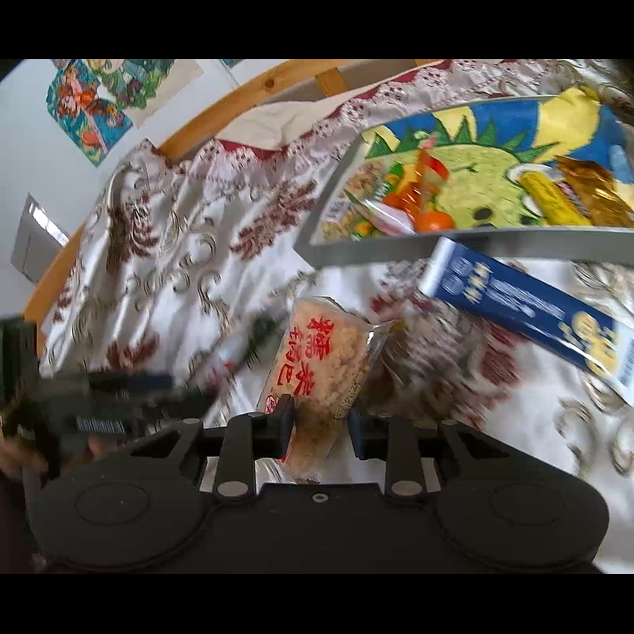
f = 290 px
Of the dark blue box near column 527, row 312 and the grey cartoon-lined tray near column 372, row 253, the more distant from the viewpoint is the grey cartoon-lined tray.
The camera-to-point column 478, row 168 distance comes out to 24.6 cm.
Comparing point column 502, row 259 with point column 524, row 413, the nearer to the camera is point column 524, row 413.
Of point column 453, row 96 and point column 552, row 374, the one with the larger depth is point column 453, row 96.
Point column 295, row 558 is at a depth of 3.8 cm.
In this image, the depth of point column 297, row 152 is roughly 46.9 cm.
